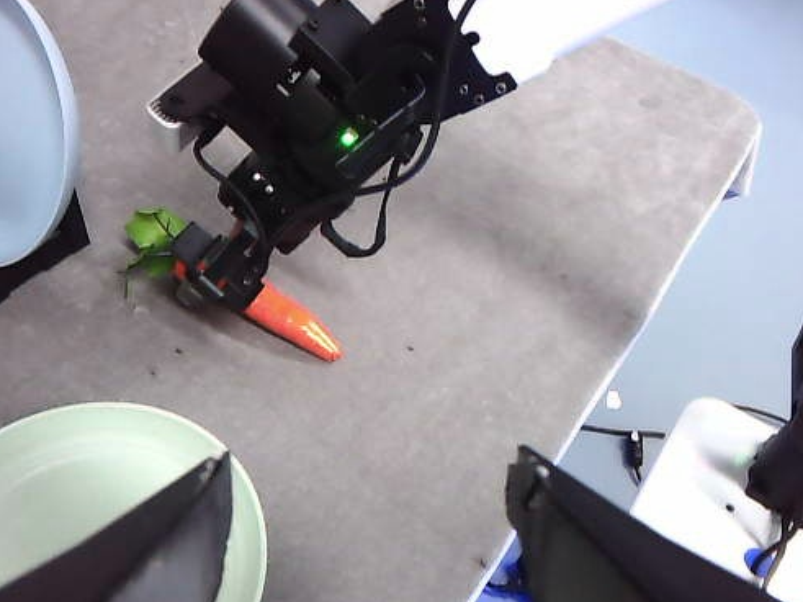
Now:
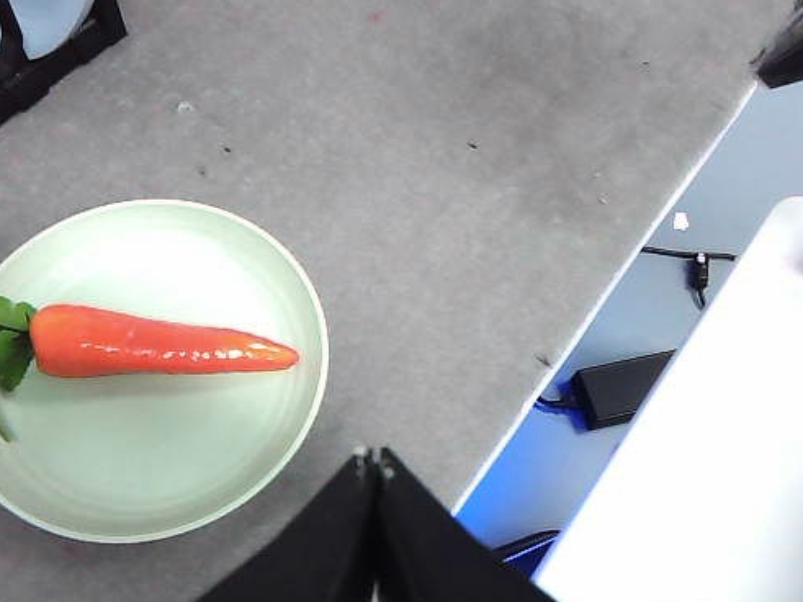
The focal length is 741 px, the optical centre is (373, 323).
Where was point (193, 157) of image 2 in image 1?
[145, 359]
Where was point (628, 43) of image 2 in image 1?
[547, 258]
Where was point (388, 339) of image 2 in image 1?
[328, 540]
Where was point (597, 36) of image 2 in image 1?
[519, 252]
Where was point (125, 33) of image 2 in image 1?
[88, 242]
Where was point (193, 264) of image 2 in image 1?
[138, 465]
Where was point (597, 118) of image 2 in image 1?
[522, 325]
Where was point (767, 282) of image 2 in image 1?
[685, 481]
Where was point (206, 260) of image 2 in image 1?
[151, 461]
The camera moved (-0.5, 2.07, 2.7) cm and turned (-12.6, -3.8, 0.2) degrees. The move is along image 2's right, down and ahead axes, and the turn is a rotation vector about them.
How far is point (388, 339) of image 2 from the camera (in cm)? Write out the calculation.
In image 1: (328, 540)
Lens distortion: small
Without the rotation = (328, 540) rotated by (12.6, 3.8, -0.2) degrees = (379, 371)
Shift in y = 371 - 339 = 32 px
Pixels from centre = 371 - 323 = 48 px
Depth = (focal length * move down - pixels from centre * move ahead) / shift = (741 * 2.07 - 48 * 2.7) / 32 = (1533.87 - 129.6) / 32 = 1404.27 / 32 = 43.9 cm
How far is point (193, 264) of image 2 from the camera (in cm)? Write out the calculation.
In image 1: (138, 465)
Lens distortion: small
Without the rotation = (138, 465) rotated by (12.6, 3.8, -0.2) degrees = (195, 300)
Shift in y = 300 - 264 = 36 px
Pixels from centre = 300 - 323 = -23 px
Depth = (focal length * move down - pixels from centre * move ahead) / shift = (741 * 2.07 - (-23) * 2.7) / 36 = (1533.87 - (-62.1)) / 36 = 1595.97 / 36 = 44.3 cm
